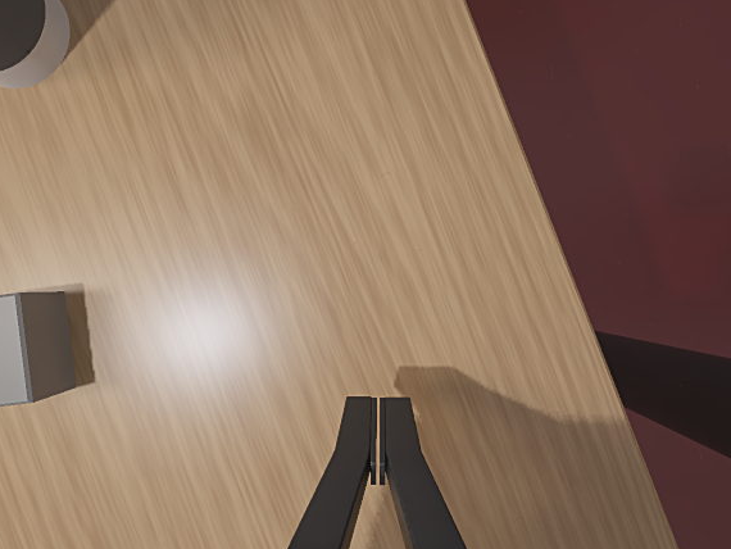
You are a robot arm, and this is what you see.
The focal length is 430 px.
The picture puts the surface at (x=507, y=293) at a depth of 8 in.
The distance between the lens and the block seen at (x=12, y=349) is 7 in.
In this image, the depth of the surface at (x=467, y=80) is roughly 8 in.
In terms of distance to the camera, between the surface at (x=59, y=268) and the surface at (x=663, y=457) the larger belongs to the surface at (x=663, y=457).
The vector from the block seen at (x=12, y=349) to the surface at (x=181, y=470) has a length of 3 in.
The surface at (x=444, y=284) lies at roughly 8 in from the camera.
